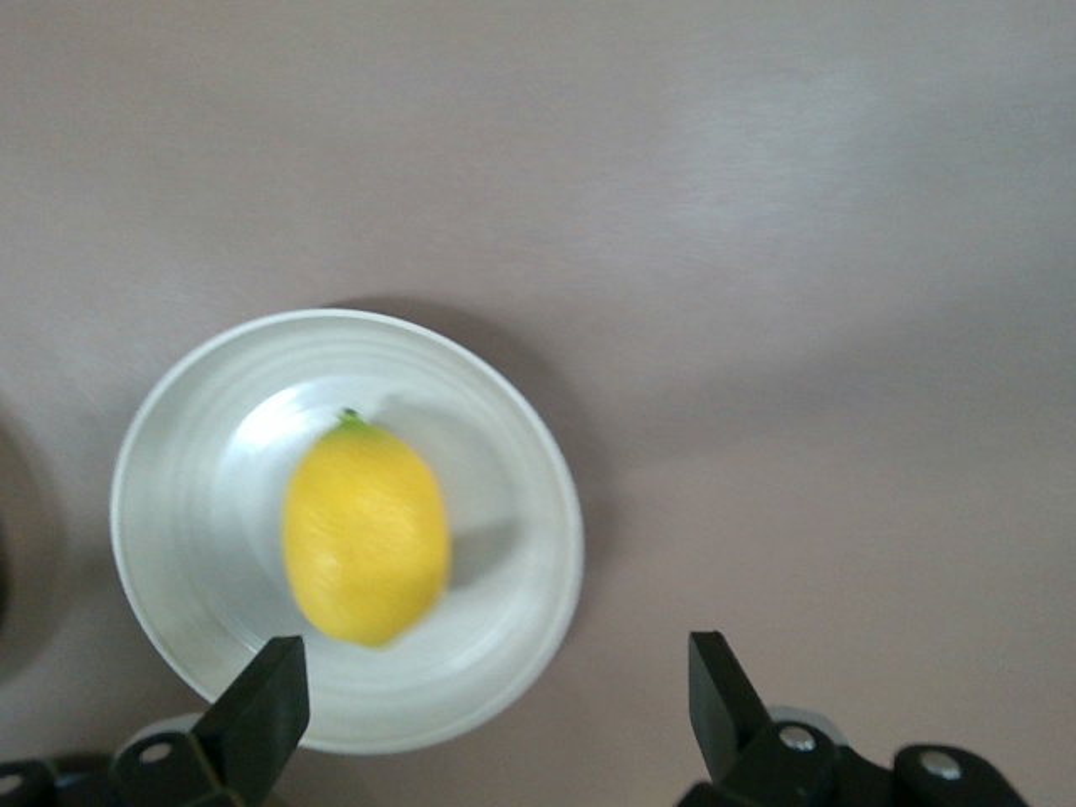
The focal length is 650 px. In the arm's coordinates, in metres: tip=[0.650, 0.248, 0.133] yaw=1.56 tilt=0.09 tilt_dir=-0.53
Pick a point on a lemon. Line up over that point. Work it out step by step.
Lemon: pixel (367, 535)
Spot straight below the gripper: (525, 497)
Error right in the picture ≈ -0.054 m
Error up in the picture ≈ 0.000 m
Picture right, in the arm's axes = (cos(yaw), sin(yaw)) = (cos(1.56), sin(1.56)) = (0.011, 1.000)
Picture up, in the arm's axes = (-sin(yaw), cos(yaw)) = (-1.000, 0.011)
Move = error right * picture right + error up * picture up = -0.054 * (0.011, 1.000) + 0.000 * (-1.000, 0.011) = (-0.001, -0.054) m
New position = tip + move = (0.650, 0.248) + (-0.001, -0.054) = (0.649, 0.194) m
Distance to move = sqrt((-0.001)^2 + (-0.054)^2) = 0.054 m
Lined up before the move (within 0.02 m)? 0.054 >= 0.02, so no
